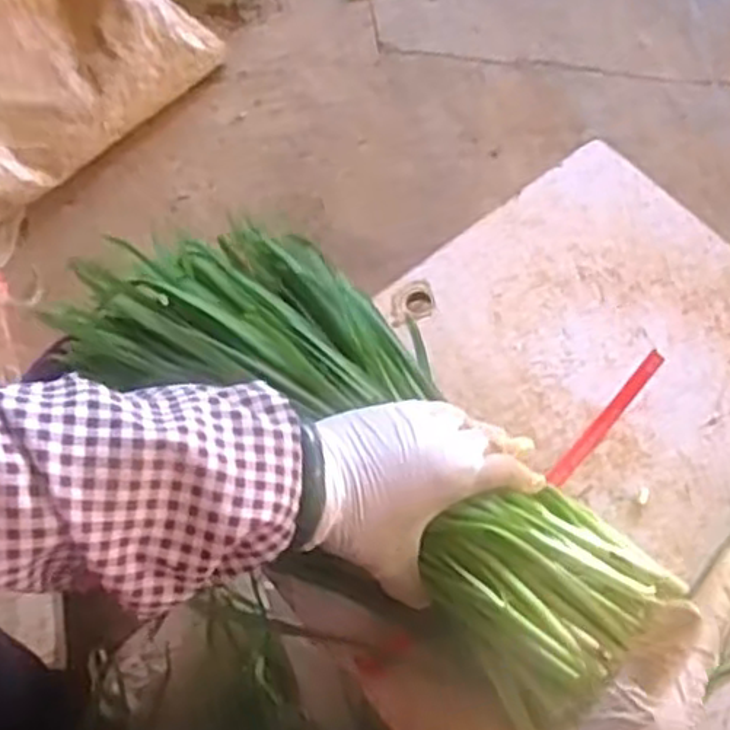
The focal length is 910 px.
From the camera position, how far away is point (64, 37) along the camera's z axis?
1.16 meters

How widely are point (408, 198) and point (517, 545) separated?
0.72 metres

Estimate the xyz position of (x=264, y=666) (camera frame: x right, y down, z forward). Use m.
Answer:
(-0.086, 0.267, 0.784)

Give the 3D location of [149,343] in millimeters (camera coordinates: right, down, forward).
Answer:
(-140, -10, 631)

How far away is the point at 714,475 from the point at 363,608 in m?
0.24

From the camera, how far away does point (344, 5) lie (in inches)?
52.48

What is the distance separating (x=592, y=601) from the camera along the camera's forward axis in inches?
18.39

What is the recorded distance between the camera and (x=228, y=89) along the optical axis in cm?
126.4

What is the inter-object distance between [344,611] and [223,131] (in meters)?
0.83

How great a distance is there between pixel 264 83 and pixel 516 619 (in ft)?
3.20

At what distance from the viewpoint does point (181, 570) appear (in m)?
0.42

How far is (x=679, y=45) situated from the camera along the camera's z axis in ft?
4.05

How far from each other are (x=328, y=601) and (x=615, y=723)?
0.22 meters

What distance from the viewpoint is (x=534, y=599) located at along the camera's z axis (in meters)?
0.47

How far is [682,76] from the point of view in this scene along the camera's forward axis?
120.8cm

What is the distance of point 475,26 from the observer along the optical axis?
129.0 centimetres

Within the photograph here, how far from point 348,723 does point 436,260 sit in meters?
0.38

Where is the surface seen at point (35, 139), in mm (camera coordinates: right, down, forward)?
(-373, -250, 1146)
